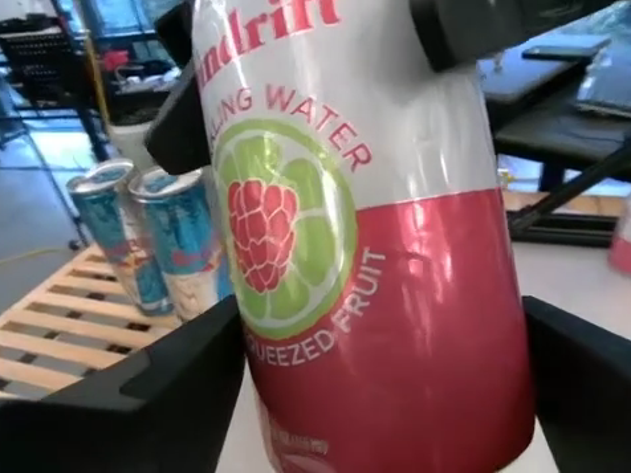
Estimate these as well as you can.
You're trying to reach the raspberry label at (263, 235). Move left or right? Left
